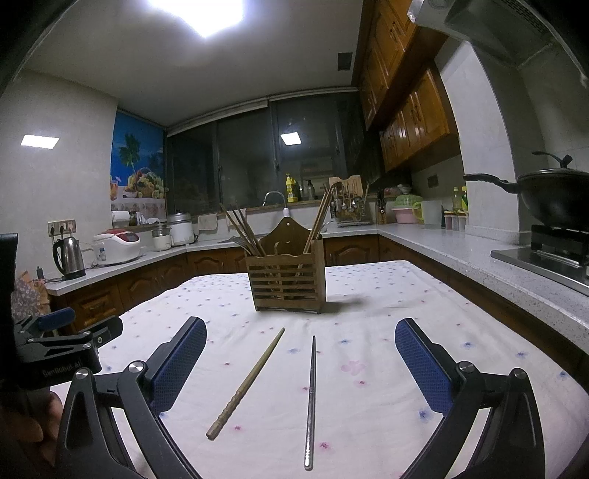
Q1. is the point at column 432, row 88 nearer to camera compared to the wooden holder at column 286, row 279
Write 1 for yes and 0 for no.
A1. 0

